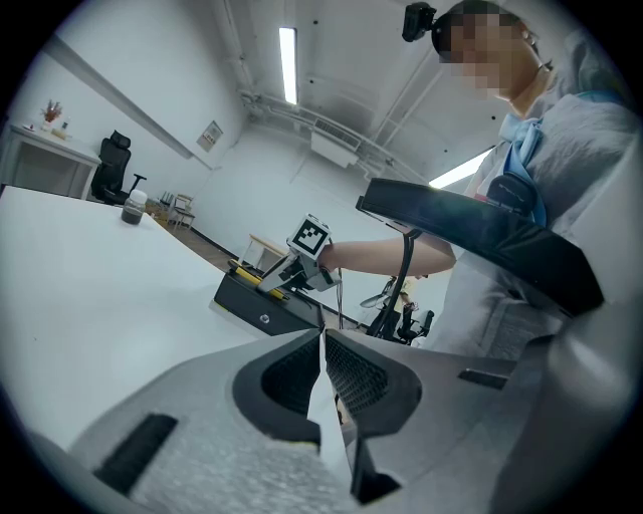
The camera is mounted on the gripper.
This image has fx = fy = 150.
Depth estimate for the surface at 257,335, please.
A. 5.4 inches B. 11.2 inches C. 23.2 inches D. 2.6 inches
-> B
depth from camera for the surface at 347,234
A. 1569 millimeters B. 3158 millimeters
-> B
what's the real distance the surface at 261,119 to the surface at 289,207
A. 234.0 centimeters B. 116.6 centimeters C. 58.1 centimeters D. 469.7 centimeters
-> A
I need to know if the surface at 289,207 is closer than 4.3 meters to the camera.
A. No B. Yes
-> B
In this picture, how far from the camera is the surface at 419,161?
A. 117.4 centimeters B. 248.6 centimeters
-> B
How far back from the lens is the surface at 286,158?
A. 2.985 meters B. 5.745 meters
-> A
